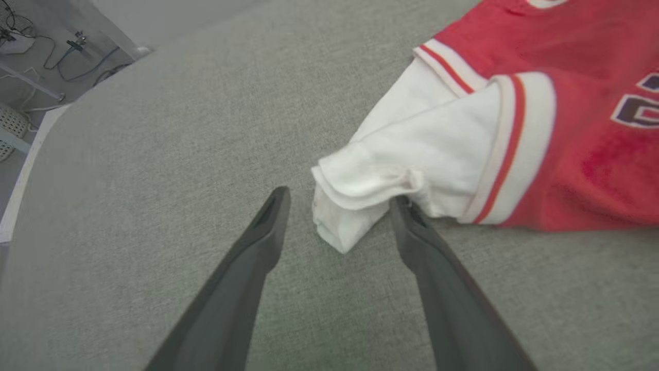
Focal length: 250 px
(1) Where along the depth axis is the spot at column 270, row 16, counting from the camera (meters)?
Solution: about 0.220 meters
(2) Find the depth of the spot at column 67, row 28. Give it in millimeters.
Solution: about 976 millimeters
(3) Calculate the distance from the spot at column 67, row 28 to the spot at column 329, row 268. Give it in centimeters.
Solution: about 153.8 centimeters
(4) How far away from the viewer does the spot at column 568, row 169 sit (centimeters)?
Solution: about 9.4 centimeters
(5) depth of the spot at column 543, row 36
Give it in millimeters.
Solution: about 139 millimeters
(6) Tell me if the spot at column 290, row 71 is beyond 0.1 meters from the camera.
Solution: yes
